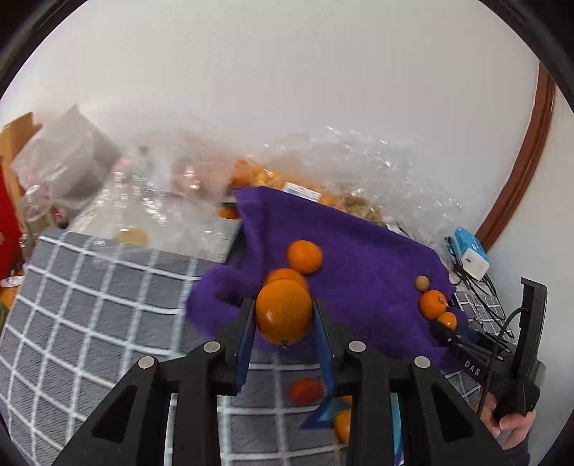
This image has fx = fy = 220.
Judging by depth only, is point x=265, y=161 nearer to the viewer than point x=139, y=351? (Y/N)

N

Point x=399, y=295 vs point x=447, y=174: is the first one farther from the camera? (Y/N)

N

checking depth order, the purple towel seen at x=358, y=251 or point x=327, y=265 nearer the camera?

point x=327, y=265

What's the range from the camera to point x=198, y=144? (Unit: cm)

28.9

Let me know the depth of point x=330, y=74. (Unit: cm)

29.6

